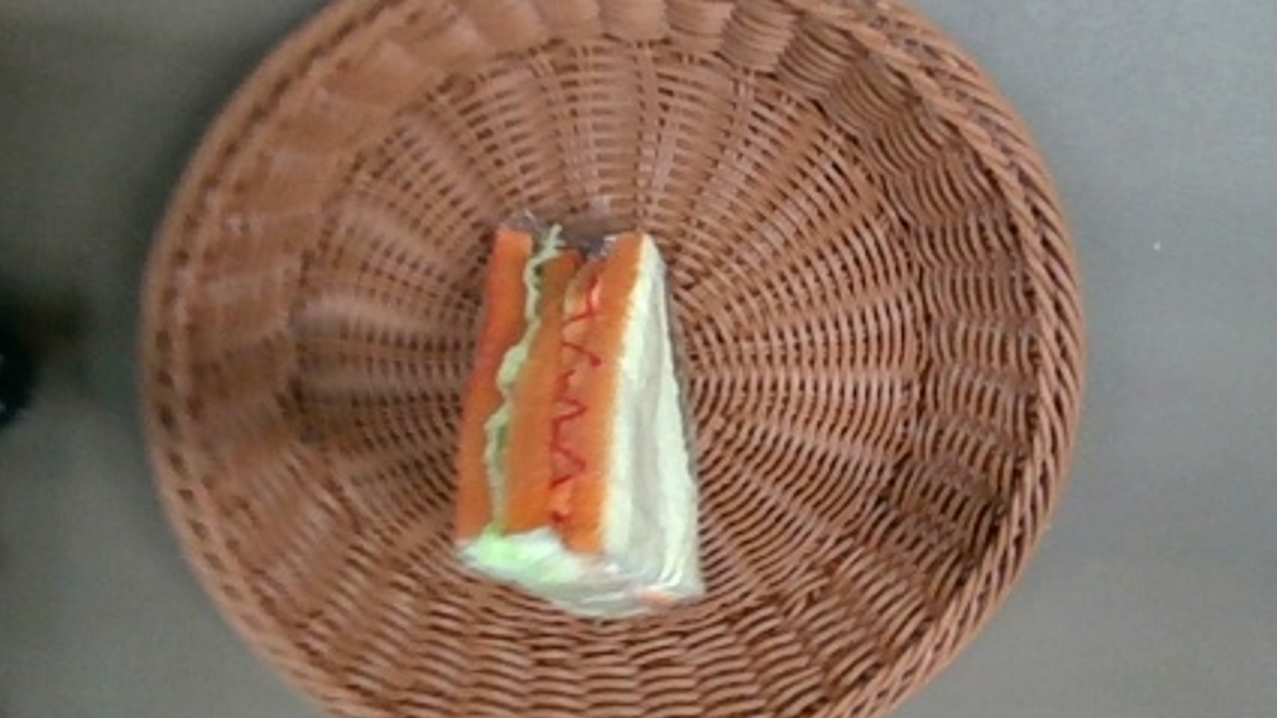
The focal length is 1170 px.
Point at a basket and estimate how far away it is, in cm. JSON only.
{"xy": [896, 301], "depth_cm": 40.4}
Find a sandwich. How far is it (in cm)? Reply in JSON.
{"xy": [581, 422], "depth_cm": 31.2}
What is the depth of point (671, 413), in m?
0.367
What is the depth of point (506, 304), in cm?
35.0
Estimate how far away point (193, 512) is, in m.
0.367
